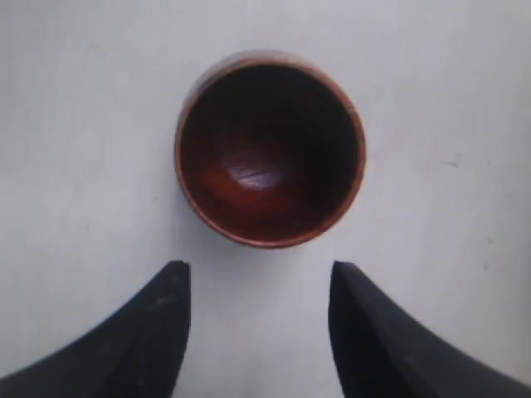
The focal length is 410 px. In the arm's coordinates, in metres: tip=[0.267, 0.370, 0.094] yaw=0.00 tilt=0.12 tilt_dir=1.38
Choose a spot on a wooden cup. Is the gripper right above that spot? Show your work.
Wooden cup: pixel (270, 152)
Going straight down, the gripper lands at: (259, 244)
Gap right in the image ≈ 0.006 m
Gap up in the image ≈ 0.026 m
Image right, in the arm's axes = (cos(yaw), sin(yaw)) = (cos(0.00), sin(0.00)) = (1.000, 0.000)
Image up, in the arm's axes = (-sin(yaw), cos(yaw)) = (0.000, 1.000)
Move = gap right · image right + gap up · image up = 0.006 · (1.000, 0.000) + 0.026 · (0.000, 1.000) = (0.006, 0.026) m
Target = tip + move = (0.267, 0.370) + (0.006, 0.026) = (0.273, 0.396) m
Distance to move = √(0.006² + 0.026²) = 0.027 m
Lined up (within 0.02 m)? 0.027 ≥ 0.02, so no
